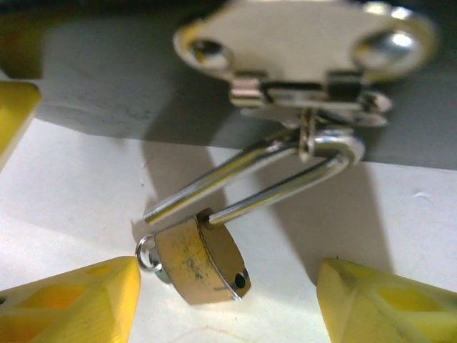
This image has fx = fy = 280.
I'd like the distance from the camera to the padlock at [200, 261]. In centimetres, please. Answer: Somewhere near 9cm.
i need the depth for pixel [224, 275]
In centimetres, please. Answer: 9cm from the camera.
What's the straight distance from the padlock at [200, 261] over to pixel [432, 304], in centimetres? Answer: Roughly 6cm in a straight line.
